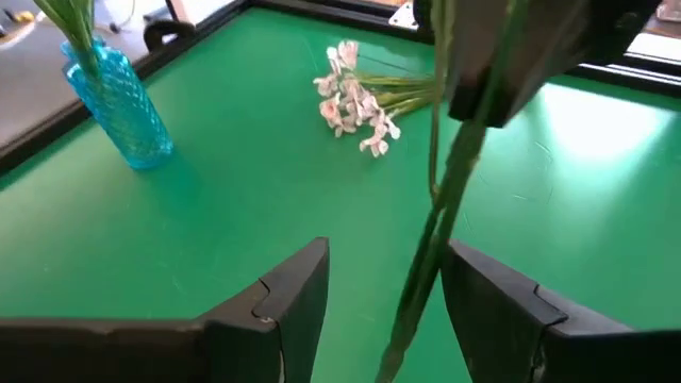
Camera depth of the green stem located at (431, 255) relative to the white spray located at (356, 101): closer.
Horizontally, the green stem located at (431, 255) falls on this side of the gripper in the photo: right
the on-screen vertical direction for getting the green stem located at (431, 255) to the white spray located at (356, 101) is up
